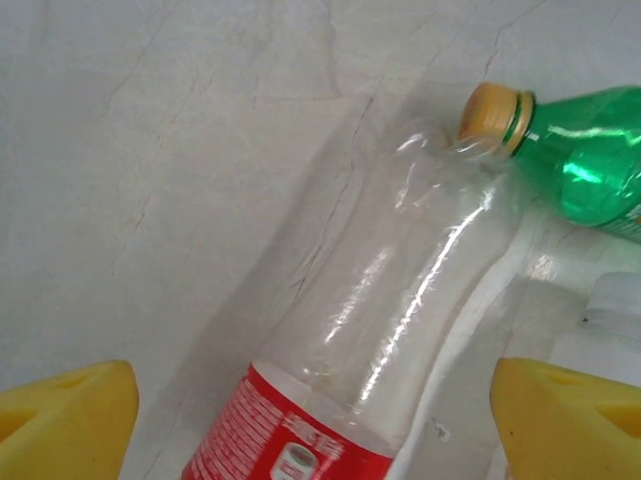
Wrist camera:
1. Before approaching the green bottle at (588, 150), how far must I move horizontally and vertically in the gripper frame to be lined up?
108 millimetres to the right, 26 millimetres up
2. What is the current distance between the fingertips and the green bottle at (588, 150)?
143 millimetres
